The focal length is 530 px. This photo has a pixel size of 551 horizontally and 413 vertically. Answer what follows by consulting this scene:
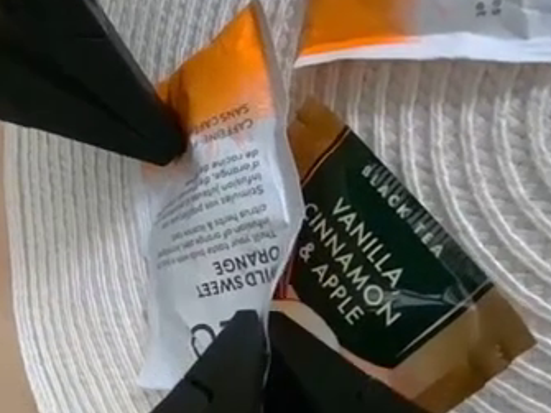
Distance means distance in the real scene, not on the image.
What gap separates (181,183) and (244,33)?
1.55 inches

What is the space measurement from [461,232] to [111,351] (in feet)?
0.345

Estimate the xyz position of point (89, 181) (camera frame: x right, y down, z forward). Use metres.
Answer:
(-0.057, -0.008, 0.159)

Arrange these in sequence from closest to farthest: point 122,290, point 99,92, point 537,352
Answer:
1. point 537,352
2. point 99,92
3. point 122,290

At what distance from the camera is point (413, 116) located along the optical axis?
0.111m

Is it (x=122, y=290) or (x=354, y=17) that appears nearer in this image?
(x=354, y=17)

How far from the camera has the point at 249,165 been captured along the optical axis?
0.402 ft

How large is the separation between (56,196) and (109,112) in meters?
0.056

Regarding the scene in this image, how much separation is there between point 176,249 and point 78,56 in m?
0.052

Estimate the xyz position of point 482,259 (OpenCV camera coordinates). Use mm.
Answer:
(38, 10, 104)

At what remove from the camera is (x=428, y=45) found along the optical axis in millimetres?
108

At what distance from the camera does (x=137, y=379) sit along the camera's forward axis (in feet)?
0.489

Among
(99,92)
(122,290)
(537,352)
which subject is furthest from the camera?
(122,290)

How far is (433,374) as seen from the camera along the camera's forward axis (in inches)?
4.15

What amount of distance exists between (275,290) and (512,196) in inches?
2.03

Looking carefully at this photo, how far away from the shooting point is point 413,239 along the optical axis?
0.109 metres

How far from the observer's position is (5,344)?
7.22 inches

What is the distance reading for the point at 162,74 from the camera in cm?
14.5

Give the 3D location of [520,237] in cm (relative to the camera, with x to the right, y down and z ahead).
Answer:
(4.4, 0.6, 10.1)

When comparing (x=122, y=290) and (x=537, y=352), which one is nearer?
(x=537, y=352)

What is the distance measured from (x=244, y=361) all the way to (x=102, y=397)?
100mm

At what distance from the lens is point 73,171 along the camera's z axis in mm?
163
